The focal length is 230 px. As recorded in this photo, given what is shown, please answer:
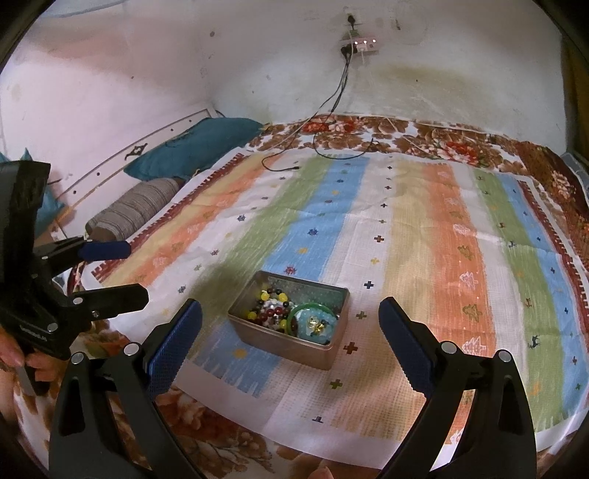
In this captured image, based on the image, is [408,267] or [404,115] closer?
[408,267]

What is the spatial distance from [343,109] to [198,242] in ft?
3.01

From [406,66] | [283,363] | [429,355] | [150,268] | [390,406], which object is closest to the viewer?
[429,355]

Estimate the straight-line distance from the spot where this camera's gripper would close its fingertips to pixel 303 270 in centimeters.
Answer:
28.0

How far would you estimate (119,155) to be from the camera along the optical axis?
79.7 centimetres

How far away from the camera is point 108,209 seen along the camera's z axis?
26.36 inches

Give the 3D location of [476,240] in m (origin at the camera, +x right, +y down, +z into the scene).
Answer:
(0.392, -0.002, 0.369)

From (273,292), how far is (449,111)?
105.9cm

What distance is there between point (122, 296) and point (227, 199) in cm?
59.4

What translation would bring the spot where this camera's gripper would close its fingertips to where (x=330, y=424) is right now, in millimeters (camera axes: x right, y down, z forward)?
(41, 171, 63)

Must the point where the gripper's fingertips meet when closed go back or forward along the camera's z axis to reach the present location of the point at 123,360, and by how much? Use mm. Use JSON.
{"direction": "back", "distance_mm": 73}

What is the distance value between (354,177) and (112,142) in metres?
1.10

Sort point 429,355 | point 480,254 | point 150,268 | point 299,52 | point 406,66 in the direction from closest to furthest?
point 429,355
point 480,254
point 150,268
point 406,66
point 299,52

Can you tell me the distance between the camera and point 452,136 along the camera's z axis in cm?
70.8

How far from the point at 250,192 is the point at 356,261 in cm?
41.6

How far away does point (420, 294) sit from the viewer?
12.50 inches

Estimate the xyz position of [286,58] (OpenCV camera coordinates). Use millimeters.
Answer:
(-39, -930, 876)

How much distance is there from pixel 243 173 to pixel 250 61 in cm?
75.6

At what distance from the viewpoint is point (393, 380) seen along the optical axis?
224 mm

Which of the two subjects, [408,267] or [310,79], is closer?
[408,267]

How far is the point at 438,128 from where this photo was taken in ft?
2.46

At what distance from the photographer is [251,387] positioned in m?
0.24

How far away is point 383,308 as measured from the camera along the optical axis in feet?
0.35

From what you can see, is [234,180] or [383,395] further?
[234,180]

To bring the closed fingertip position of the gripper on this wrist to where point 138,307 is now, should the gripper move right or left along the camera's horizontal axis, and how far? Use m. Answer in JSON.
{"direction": "left", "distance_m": 0.099}

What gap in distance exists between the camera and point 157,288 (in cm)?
41.4

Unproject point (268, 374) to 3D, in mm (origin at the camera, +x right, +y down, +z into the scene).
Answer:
(-34, 175, 260)
